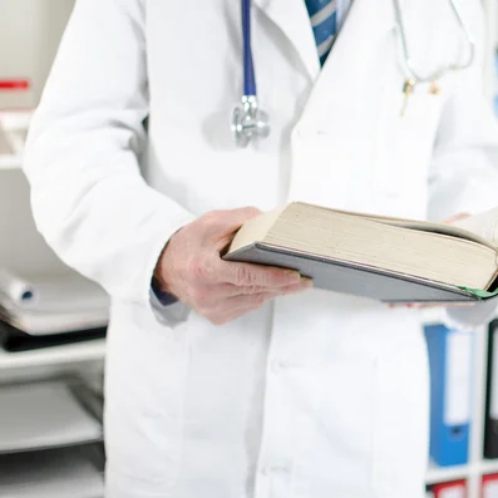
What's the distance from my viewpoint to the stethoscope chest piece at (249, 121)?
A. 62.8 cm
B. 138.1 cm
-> B. 138.1 cm
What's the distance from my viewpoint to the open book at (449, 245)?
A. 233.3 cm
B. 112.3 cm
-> B. 112.3 cm
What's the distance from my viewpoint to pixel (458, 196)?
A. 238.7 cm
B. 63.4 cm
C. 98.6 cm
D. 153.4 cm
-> D. 153.4 cm
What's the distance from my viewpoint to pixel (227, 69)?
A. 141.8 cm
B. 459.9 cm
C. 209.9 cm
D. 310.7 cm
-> A. 141.8 cm
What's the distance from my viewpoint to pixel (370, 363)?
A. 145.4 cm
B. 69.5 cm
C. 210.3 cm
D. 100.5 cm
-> A. 145.4 cm
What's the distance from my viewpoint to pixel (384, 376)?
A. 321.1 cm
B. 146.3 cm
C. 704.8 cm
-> B. 146.3 cm
